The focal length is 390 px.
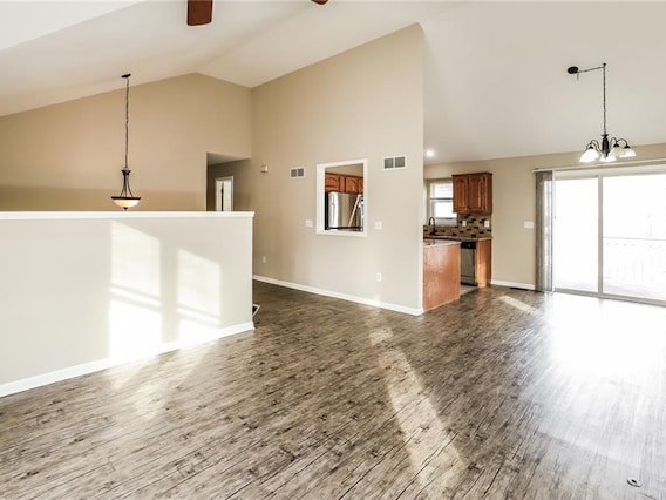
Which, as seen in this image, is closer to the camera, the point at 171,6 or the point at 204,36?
the point at 171,6

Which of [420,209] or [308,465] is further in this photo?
[420,209]

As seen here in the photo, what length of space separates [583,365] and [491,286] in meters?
4.09

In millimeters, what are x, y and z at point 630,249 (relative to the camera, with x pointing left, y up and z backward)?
(-4929, 11, -6360)

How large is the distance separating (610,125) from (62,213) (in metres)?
6.92

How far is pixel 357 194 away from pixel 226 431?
544cm

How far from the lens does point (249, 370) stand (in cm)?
338

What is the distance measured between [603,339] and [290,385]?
3550 millimetres

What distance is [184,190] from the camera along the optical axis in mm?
6900

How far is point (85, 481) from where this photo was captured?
1960 millimetres

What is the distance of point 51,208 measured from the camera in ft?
18.0

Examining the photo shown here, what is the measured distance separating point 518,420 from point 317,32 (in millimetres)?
5045

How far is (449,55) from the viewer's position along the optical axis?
517 centimetres

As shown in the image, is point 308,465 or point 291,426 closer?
point 308,465

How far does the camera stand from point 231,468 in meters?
2.06

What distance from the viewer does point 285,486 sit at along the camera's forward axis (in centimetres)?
192

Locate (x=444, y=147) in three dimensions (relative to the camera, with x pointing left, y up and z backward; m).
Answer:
(-2.18, 1.99, -7.48)

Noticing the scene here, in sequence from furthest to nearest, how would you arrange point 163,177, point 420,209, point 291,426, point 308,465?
1. point 163,177
2. point 420,209
3. point 291,426
4. point 308,465

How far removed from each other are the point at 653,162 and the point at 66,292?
772 centimetres

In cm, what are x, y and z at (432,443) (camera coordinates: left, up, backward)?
(-59, -115, -229)

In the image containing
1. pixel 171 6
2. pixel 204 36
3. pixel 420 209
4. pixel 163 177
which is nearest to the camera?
pixel 171 6

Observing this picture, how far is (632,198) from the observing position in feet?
20.4

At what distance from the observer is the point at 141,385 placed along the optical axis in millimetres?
3067
